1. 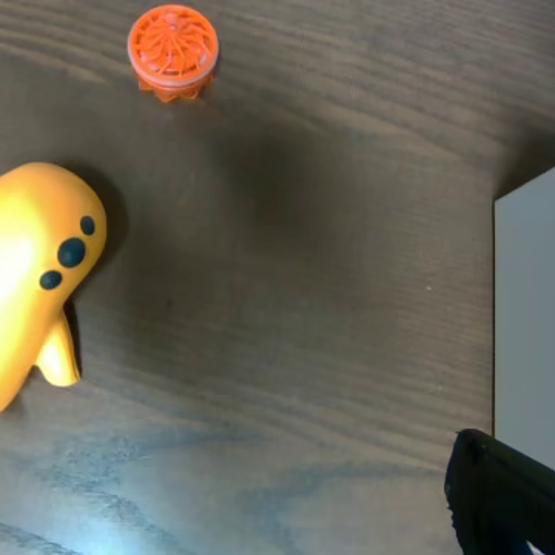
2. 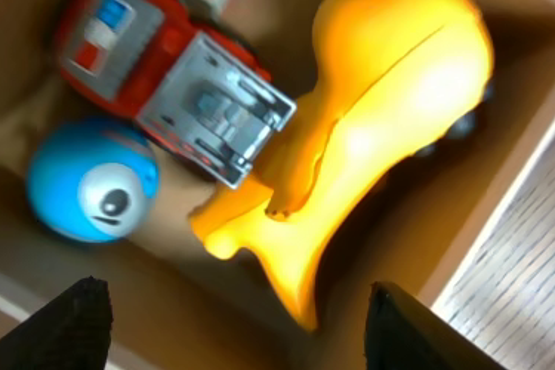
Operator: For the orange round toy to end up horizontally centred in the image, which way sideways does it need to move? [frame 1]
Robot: Right.
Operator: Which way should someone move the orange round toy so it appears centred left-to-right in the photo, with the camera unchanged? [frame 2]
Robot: Left.
